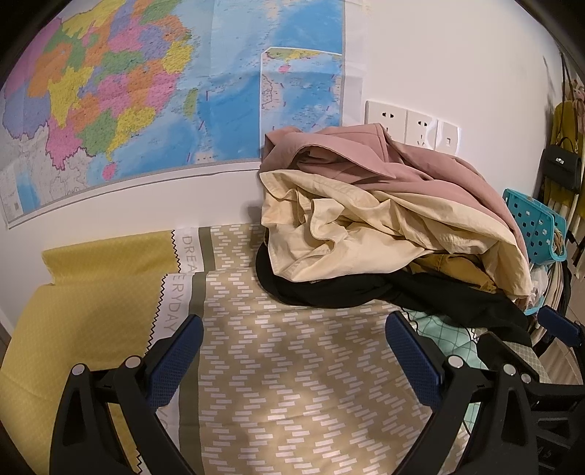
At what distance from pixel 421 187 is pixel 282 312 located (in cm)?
26.5

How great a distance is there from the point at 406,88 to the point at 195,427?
2.028ft

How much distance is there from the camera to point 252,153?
15.40 inches

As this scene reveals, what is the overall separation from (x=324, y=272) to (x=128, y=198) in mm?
422

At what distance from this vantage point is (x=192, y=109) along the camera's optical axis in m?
0.32

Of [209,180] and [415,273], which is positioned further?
[209,180]

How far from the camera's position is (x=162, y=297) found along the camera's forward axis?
1.024 ft

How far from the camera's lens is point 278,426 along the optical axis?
0.550 feet

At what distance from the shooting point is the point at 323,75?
307mm

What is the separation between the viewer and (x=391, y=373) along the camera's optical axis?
0.691 feet

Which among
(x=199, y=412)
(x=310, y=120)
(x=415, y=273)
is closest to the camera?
(x=199, y=412)

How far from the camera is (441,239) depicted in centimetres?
25.7

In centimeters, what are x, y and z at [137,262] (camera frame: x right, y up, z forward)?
(-32.2, -3.1, 39.4)

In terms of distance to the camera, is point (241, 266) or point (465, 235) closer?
point (465, 235)

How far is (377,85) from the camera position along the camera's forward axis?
0.32m

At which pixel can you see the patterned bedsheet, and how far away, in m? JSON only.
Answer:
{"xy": [293, 384], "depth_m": 0.210}

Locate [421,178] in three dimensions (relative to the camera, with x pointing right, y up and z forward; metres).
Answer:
(0.202, 0.108, 0.297)

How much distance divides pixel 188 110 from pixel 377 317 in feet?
1.49
